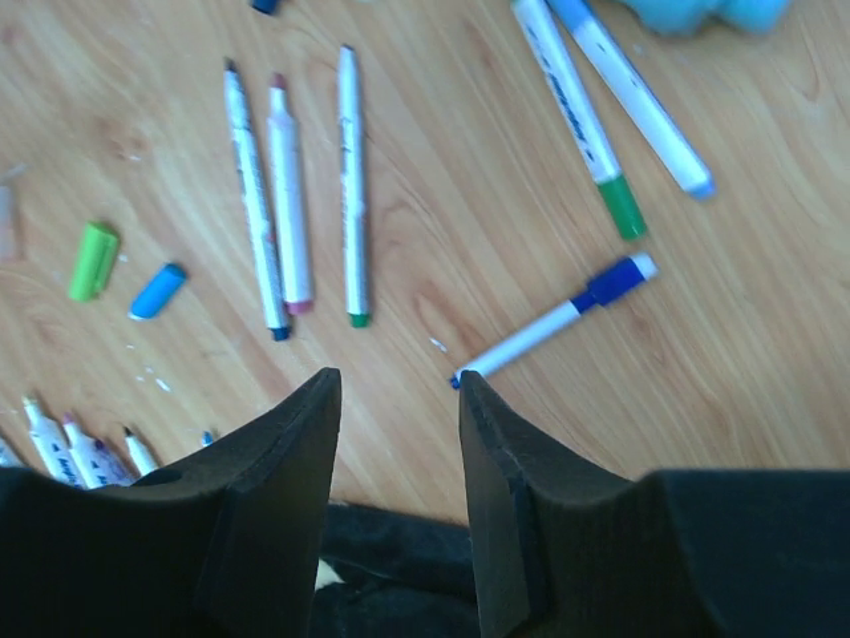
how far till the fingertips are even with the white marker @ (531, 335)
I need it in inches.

3in

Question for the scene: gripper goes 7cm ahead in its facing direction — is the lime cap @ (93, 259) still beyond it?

Yes

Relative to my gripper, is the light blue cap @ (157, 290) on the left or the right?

Left

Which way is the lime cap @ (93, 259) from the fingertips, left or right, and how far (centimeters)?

Left by 16cm

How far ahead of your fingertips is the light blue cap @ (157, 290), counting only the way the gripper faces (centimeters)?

10cm

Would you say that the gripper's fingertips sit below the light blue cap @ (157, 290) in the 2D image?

Yes

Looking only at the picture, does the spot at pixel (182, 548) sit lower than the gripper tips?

Yes

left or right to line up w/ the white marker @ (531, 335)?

Right

